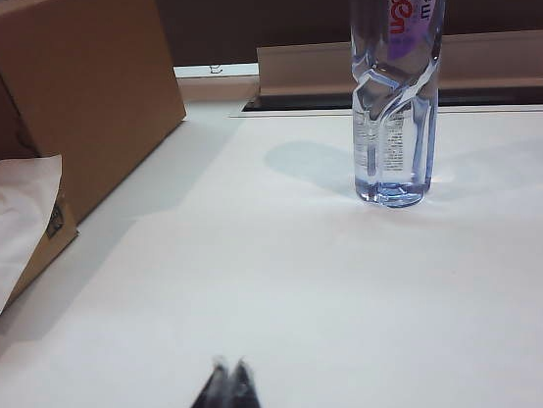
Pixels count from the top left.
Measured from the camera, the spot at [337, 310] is 27.9 cm away.
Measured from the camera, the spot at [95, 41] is 39.8 cm away.
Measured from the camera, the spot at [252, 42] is 64.4 cm away.
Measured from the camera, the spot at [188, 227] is 37.3 cm away.
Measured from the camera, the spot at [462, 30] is 57.5 cm away.
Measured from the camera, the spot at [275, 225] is 35.9 cm away.
